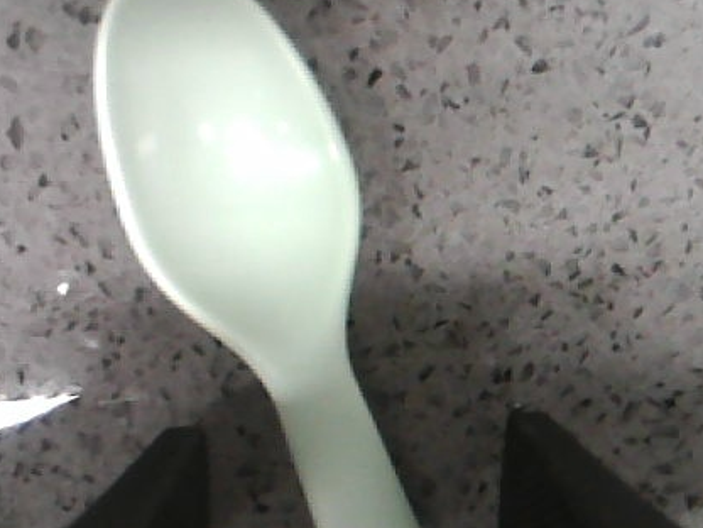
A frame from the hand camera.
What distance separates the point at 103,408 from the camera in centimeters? Approximately 11.6 centimeters.
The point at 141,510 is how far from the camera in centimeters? Approximately 9.0 centimeters.
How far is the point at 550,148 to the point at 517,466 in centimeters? Approximately 4.5 centimeters.
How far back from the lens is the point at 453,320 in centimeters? Approximately 12.1 centimeters.
